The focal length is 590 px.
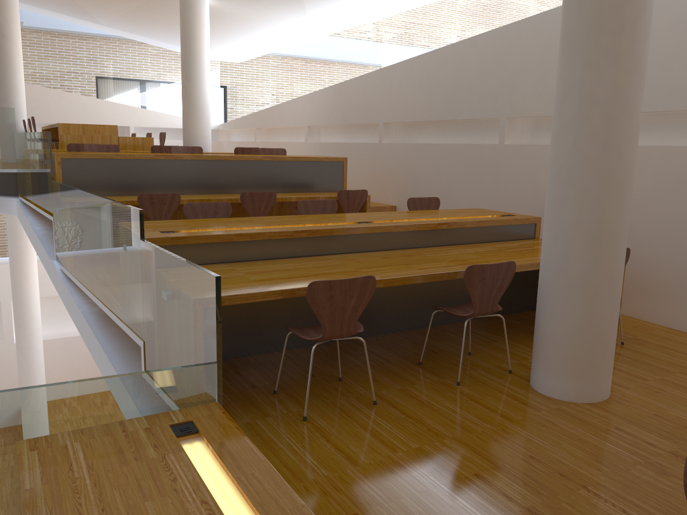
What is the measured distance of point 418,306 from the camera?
4.38 m

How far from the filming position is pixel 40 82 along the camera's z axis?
1171 cm

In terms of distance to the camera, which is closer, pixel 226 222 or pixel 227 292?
pixel 227 292

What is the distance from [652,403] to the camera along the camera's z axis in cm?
319

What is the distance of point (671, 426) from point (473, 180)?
151 inches

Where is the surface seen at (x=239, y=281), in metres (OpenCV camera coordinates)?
(-0.55, 0.13, 3.14)

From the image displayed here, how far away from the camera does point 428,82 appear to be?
6911 mm

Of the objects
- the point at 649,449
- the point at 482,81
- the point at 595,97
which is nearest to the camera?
the point at 649,449

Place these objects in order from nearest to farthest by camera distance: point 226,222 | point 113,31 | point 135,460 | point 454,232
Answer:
point 135,460
point 226,222
point 454,232
point 113,31

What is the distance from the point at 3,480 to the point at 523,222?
394 centimetres

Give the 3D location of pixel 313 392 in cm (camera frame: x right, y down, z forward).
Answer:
(-16, 73, 322)

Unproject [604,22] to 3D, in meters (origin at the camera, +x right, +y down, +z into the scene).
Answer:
(1.25, -1.12, 2.84)

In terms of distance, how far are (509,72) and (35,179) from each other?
199 inches

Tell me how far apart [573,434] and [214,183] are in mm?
4648

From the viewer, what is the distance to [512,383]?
3423 millimetres

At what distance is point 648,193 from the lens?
4.67 m

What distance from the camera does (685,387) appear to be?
3426 millimetres

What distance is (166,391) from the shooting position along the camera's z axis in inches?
96.5

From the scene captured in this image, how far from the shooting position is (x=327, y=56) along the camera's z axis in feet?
30.1

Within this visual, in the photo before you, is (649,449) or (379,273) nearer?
(649,449)

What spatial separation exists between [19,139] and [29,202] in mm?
834

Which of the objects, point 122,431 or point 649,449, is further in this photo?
point 649,449

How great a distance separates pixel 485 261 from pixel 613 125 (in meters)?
1.25
